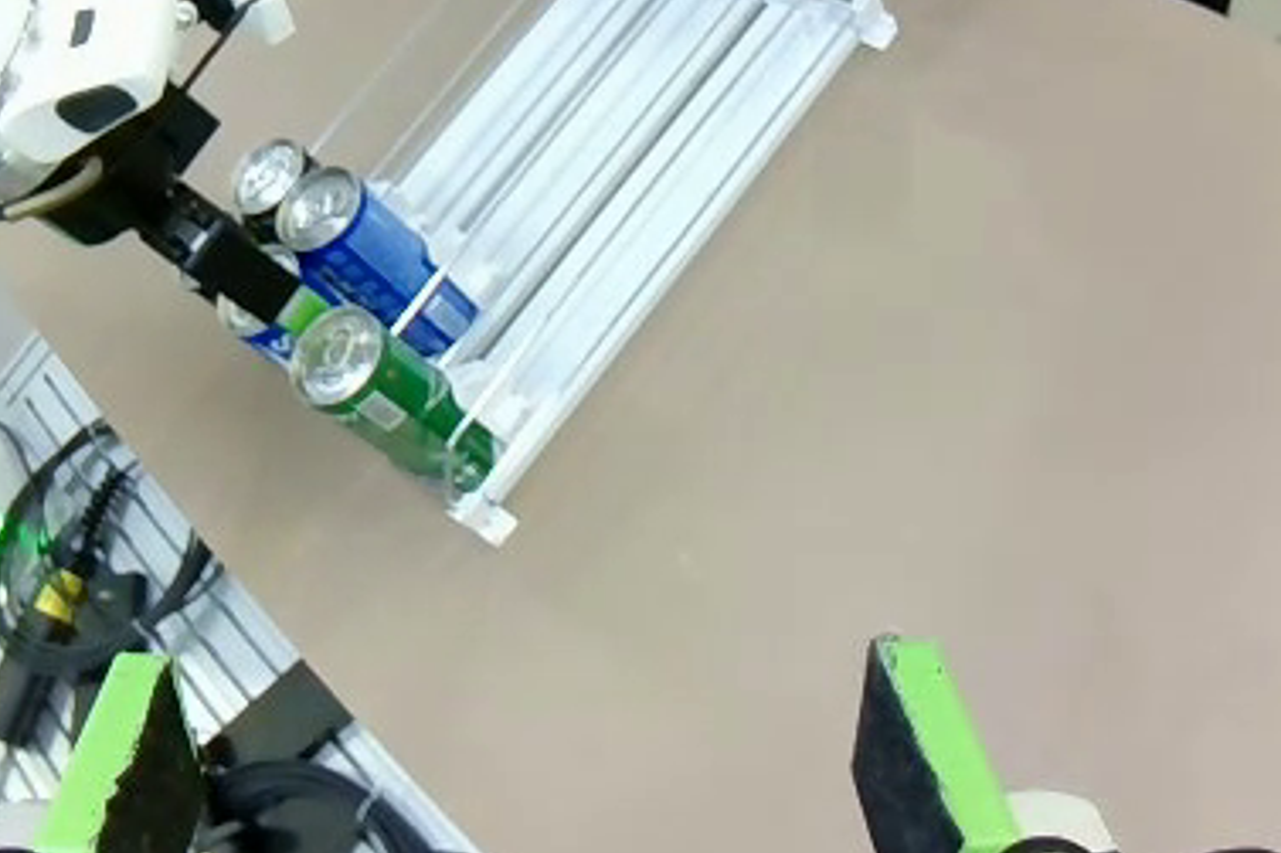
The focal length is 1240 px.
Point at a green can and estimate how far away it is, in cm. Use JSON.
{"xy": [358, 375], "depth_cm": 57.1}
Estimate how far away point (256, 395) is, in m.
0.789
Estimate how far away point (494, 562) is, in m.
0.657
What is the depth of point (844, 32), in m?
0.711
